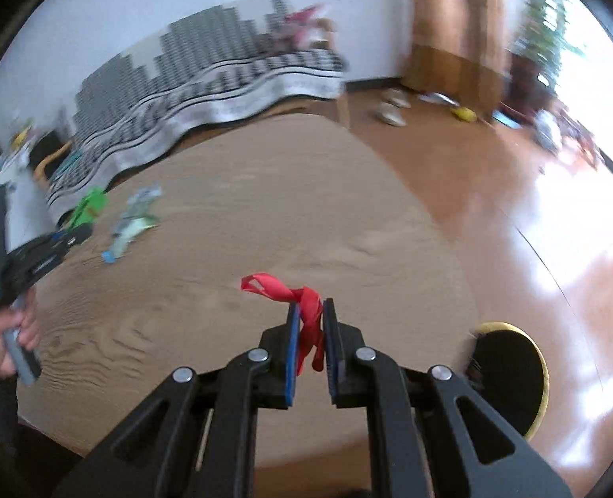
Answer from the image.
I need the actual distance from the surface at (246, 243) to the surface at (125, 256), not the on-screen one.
20.2cm

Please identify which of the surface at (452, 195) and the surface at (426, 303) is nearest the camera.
The surface at (426, 303)

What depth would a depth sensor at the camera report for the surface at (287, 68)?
77.0cm

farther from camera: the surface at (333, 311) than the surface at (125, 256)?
No

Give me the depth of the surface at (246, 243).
25.0cm

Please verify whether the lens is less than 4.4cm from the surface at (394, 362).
No

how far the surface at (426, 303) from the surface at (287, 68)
98.0cm

